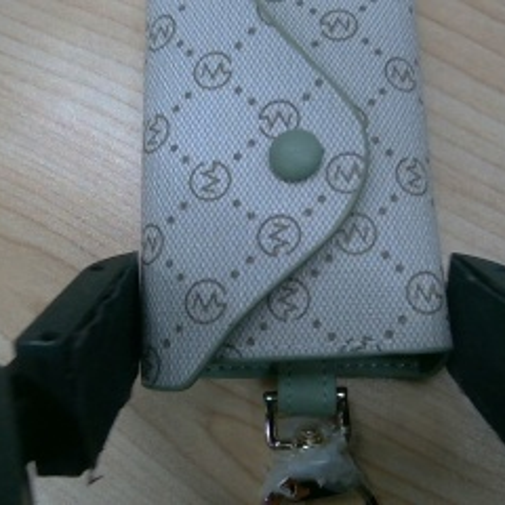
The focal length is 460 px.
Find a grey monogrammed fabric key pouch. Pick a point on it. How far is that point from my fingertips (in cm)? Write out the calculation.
Where the fingertips would meet: at (290, 278), depth ~ 11.2 cm
Grey monogrammed fabric key pouch: at (293, 274), depth ~ 8.0 cm
Ahead = object depth - fingertip depth = 8.0 - 11.2 = -3.2 cm
Right of the fingertips ~ -0.2 cm
Down from the fingertips ~ -0.3 cm
Straight-line distance = sqrt(ahead**2 + right**2 + down**2) = sqrt((-3.2)**2 + (-0.2)**2 + (-0.3)**2) = 3.2 cm
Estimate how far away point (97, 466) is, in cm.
10.5
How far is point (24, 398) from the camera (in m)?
0.065
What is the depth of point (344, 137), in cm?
9.3
